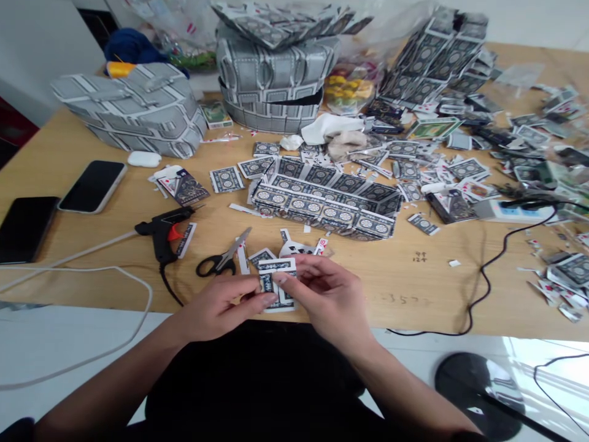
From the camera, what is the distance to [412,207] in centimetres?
43.4

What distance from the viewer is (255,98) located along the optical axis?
0.368m

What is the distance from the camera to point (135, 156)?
0.371 m

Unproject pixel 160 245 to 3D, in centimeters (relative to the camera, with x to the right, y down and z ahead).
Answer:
(-22.0, 5.3, 29.7)

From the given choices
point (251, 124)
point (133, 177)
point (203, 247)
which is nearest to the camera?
point (203, 247)

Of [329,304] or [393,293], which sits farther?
[393,293]

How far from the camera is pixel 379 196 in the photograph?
39.3cm

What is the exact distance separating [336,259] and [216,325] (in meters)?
0.232

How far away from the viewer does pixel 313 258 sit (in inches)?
9.22

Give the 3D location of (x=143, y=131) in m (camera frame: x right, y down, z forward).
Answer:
(-0.269, -0.210, 0.316)

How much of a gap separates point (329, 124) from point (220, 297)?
1.644ft

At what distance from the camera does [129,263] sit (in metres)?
0.296

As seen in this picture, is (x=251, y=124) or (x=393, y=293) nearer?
(x=393, y=293)

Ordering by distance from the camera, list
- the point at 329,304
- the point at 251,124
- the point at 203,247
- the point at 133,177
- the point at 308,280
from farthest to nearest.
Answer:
the point at 251,124, the point at 133,177, the point at 203,247, the point at 308,280, the point at 329,304

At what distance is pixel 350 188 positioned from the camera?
0.390 m

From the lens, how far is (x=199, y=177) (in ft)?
1.261

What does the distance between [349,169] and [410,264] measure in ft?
0.926

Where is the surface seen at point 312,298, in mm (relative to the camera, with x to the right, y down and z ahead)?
(18, 106, 202)

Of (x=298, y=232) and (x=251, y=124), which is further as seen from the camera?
(x=251, y=124)

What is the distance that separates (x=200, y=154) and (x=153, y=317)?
409 millimetres

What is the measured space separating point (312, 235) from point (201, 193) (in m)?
0.239

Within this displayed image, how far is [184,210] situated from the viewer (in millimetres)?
330

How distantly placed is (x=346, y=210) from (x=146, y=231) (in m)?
0.339
